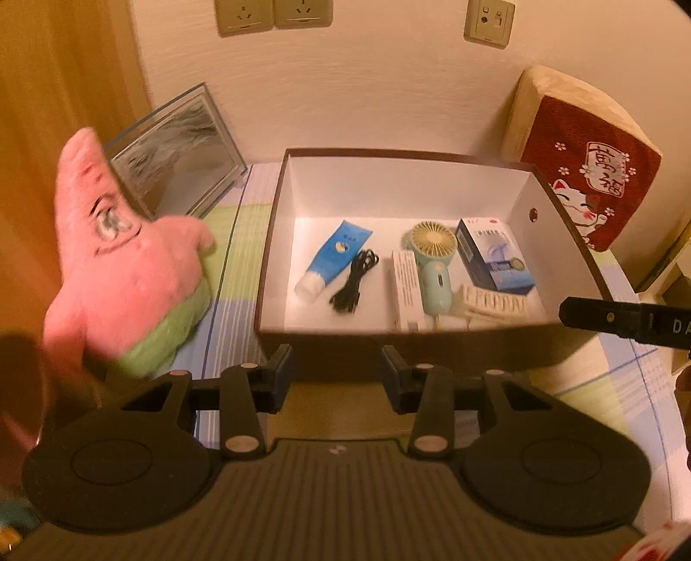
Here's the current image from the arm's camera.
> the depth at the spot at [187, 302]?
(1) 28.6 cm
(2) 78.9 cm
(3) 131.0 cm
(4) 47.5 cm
(1)
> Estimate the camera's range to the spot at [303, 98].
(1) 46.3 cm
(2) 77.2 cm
(1)
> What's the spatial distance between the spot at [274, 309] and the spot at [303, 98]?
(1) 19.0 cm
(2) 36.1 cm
(2)
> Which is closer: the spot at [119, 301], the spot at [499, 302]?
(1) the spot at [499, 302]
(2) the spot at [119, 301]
(2)
